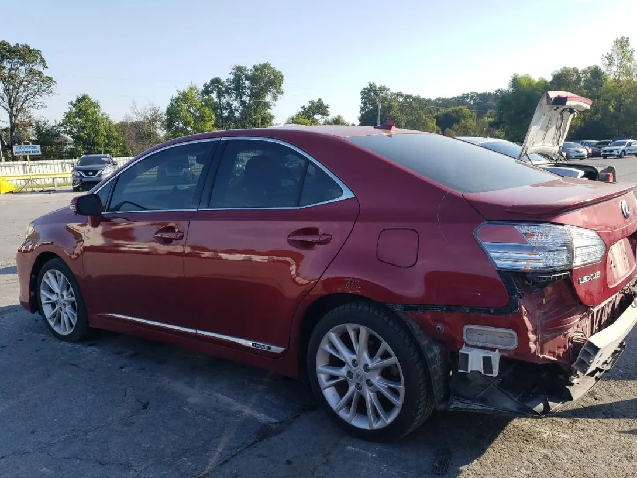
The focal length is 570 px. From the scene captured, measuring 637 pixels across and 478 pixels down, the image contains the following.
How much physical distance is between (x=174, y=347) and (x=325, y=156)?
243 centimetres

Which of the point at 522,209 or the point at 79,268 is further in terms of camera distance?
the point at 79,268

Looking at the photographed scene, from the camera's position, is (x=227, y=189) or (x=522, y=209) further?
(x=227, y=189)

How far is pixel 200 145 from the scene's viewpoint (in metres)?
4.13

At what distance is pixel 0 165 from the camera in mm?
35128

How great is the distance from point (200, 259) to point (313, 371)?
1103 mm

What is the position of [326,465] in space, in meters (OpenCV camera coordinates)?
(0.04, 1.19, 2.97)

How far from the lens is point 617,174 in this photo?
85.4 ft

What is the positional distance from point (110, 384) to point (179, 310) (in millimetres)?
766

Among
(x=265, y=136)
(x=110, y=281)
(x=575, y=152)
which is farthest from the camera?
(x=575, y=152)

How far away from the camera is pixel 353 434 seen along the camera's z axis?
321 centimetres

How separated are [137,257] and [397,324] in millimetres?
2215

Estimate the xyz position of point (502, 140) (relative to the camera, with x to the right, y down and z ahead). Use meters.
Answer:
(3.58, -1.92, 11.01)

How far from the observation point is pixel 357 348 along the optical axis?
123 inches

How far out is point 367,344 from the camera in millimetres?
3112

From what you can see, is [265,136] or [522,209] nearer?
[522,209]

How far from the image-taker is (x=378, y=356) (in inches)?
121

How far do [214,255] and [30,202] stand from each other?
1976cm

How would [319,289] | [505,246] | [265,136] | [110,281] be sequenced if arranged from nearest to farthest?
[505,246] < [319,289] < [265,136] < [110,281]

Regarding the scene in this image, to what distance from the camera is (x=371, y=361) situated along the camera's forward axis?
10.1ft

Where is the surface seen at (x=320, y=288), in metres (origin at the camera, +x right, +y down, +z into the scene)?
(0.01, 0.28, 3.19)

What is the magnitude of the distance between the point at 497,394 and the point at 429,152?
155cm

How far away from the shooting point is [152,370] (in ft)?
14.4
